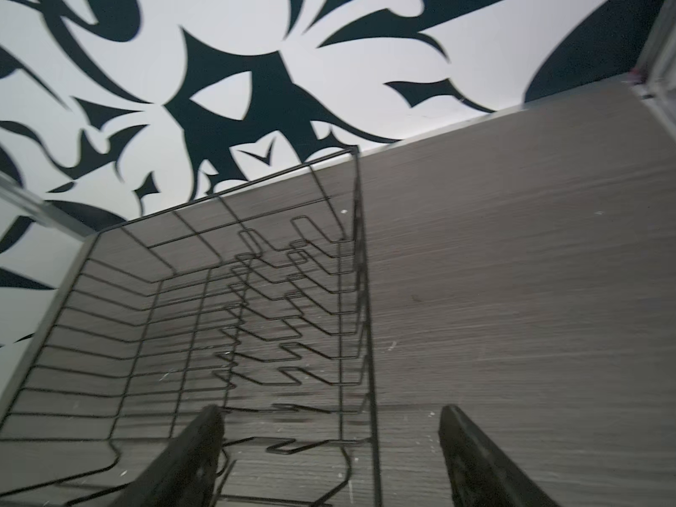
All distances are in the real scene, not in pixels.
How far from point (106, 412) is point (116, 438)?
5.3 centimetres

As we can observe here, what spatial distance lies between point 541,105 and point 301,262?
0.413 metres

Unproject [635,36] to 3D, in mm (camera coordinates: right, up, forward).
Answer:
(391, 267, 386)

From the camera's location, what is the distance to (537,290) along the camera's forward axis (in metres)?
0.302

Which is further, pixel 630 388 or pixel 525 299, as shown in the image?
pixel 525 299

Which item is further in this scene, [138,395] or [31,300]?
[31,300]

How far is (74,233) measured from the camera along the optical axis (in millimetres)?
741

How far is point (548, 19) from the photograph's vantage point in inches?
14.74

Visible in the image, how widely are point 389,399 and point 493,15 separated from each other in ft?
1.516

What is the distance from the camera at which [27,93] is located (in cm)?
46.7

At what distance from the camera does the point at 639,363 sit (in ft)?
0.811

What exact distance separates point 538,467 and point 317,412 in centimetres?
20.6

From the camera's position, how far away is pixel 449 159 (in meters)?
0.430

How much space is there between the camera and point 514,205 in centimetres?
35.7

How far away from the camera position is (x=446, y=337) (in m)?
0.310

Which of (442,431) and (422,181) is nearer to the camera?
(442,431)

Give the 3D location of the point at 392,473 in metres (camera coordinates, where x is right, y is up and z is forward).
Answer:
(0.051, -0.195, 0.267)
